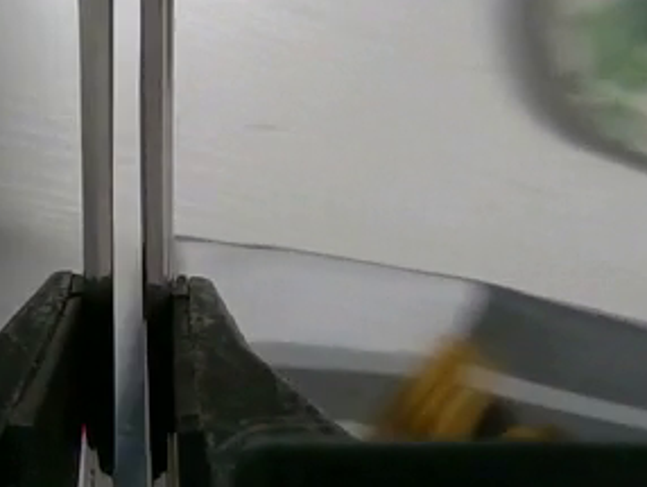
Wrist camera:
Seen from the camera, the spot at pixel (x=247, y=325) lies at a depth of 21 cm.
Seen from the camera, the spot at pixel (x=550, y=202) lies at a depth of 25 cm.
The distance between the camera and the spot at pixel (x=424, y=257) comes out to 24 cm.
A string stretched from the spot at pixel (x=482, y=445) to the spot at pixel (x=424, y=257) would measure 21 cm.
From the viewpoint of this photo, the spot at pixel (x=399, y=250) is 24 cm away.
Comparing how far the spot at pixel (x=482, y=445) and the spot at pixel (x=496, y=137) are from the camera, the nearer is the spot at pixel (x=482, y=445).
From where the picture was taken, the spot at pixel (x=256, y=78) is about 20 cm away.
